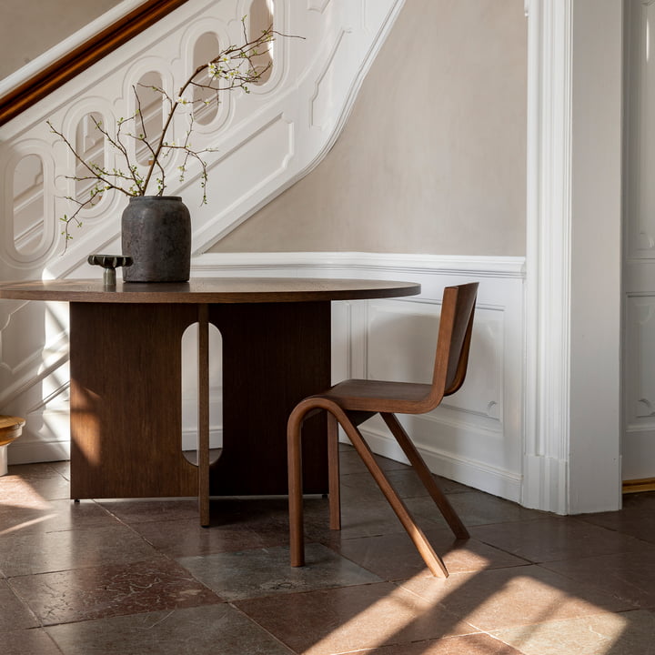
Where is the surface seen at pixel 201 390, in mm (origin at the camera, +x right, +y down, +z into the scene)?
(-409, 205, 3227)

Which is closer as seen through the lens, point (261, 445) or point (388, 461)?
point (261, 445)

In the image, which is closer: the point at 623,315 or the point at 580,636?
the point at 580,636

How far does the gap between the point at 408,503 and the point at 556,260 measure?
101cm

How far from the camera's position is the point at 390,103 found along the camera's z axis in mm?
4309

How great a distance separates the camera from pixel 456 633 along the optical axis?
2322mm

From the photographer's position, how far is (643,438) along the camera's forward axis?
3.77m

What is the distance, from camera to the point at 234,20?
448 centimetres

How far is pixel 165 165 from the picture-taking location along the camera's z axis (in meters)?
4.45

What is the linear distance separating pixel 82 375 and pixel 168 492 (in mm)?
516

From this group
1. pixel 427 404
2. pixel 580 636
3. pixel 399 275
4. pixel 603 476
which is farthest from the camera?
pixel 399 275

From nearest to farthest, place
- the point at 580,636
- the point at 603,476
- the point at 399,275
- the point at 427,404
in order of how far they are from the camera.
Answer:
the point at 580,636 → the point at 427,404 → the point at 603,476 → the point at 399,275

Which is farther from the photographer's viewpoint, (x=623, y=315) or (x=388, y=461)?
(x=388, y=461)

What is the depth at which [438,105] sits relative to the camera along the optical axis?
4004 millimetres

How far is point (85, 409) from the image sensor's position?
351cm

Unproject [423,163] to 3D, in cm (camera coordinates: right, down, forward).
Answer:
(40, -68, 412)

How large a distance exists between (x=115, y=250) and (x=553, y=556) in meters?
2.39

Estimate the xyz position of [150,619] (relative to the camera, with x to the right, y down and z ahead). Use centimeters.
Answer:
(-43, 71, 240)

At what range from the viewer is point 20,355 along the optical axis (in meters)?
4.28

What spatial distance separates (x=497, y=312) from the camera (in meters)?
3.71

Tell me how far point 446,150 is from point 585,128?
0.74 m

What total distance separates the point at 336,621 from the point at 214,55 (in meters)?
5.20

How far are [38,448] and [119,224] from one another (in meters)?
1.04
